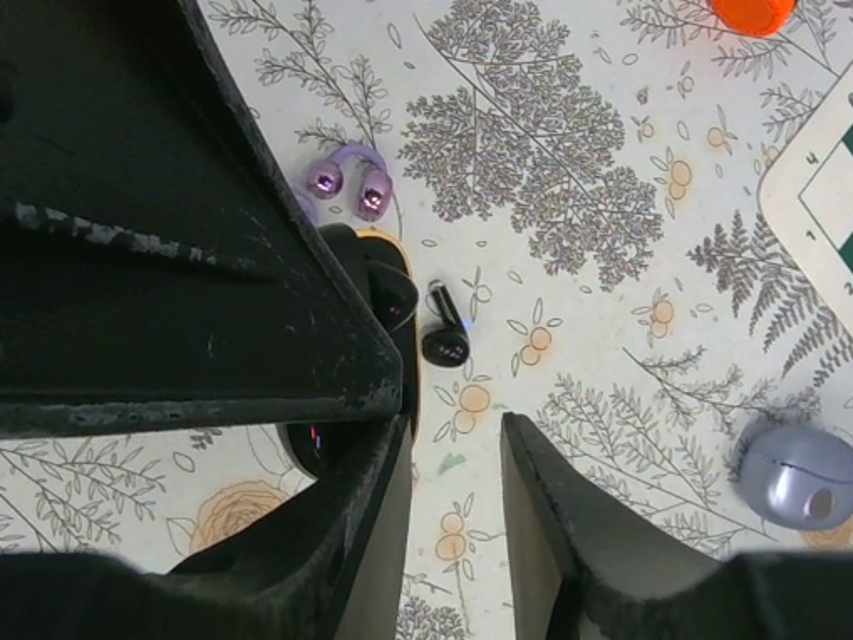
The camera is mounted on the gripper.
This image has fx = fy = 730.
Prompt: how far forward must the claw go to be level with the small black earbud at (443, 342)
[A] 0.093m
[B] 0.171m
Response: A

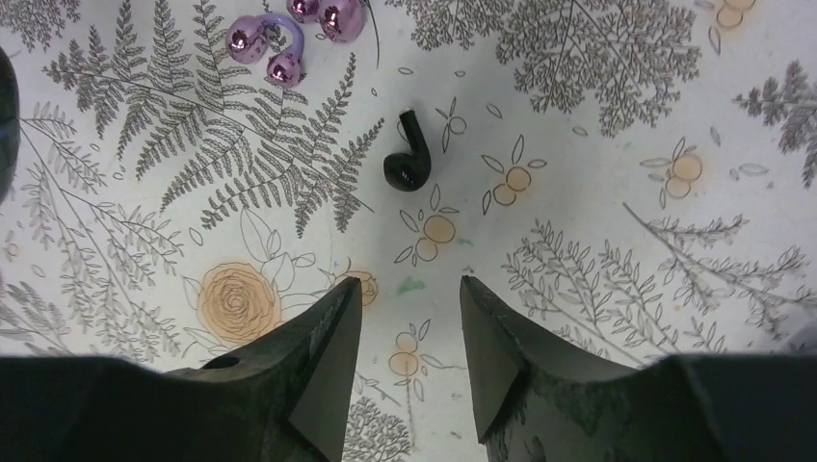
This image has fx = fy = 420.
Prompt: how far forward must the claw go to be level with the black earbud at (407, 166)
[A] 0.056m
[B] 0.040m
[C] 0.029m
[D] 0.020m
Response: B

